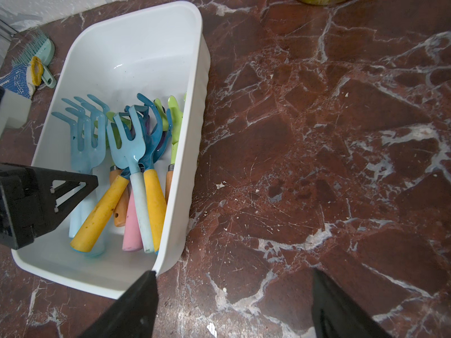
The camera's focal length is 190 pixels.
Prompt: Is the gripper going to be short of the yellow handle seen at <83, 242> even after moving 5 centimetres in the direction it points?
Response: yes

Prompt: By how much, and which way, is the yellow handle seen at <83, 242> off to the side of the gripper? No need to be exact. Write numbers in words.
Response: left by nineteen centimetres

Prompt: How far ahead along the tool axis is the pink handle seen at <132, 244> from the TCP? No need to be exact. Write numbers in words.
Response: twelve centimetres

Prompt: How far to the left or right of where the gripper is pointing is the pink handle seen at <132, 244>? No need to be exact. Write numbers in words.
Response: left by thirteen centimetres

